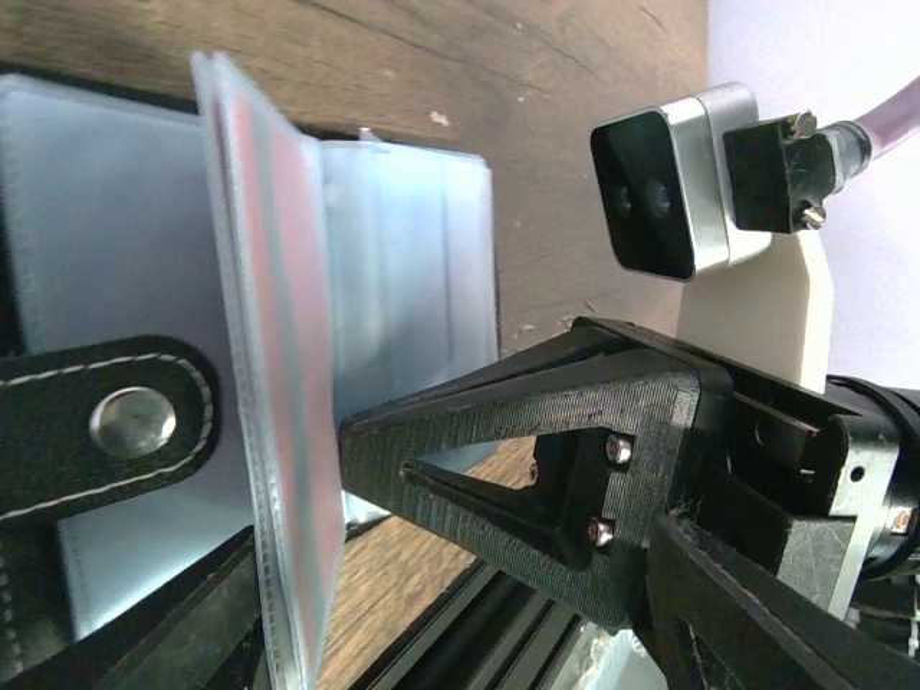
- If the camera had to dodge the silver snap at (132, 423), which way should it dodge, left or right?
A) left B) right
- B
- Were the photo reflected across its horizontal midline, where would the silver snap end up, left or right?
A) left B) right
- A
